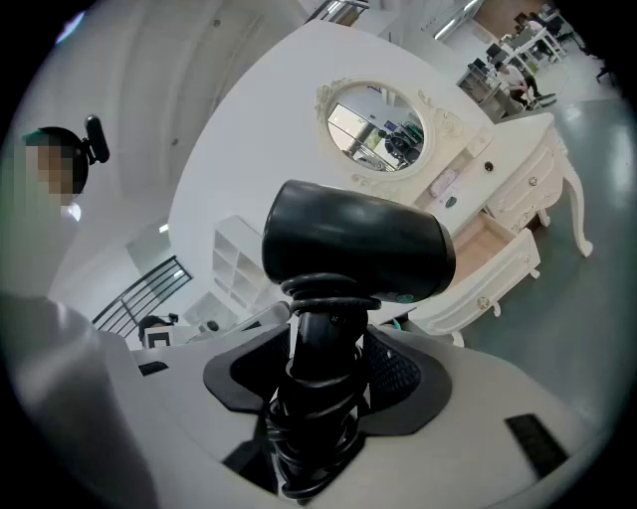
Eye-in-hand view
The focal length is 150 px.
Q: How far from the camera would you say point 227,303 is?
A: 232.6 centimeters.
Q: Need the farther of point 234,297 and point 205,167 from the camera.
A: Point 234,297.
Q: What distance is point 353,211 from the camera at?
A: 8.6 centimeters.
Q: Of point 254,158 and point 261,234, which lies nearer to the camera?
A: Point 254,158.
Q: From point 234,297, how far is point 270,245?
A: 186.7 centimeters.
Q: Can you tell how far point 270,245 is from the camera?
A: 8.4 centimeters.
